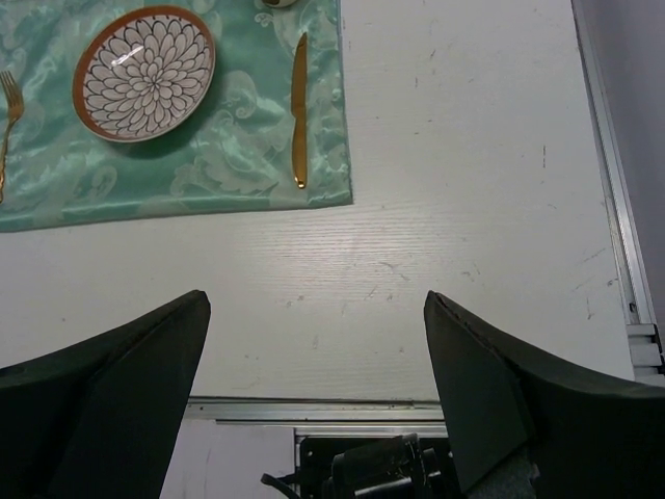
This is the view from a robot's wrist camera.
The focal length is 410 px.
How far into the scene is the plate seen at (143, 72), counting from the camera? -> Approx. 559 millimetres
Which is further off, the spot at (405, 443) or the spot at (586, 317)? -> The spot at (586, 317)
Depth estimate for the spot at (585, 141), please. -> Approx. 438 millimetres
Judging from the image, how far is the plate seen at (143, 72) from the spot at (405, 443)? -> Approx. 568 millimetres
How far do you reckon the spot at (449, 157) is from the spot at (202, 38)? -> Approx. 361 millimetres
